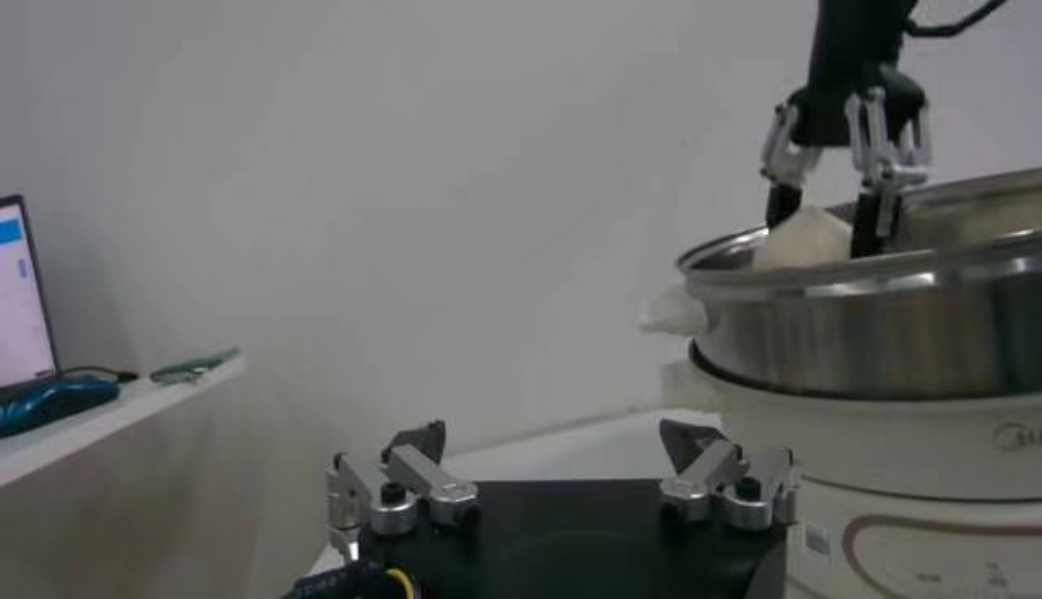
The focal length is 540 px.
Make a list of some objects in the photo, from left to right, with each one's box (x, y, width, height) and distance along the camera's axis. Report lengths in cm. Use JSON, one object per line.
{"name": "laptop", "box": [0, 195, 59, 207], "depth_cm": 67.4}
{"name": "blue computer mouse", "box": [0, 376, 119, 62], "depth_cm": 48.1}
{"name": "stainless steel steamer pot", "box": [679, 169, 363, 231], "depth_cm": 24.3}

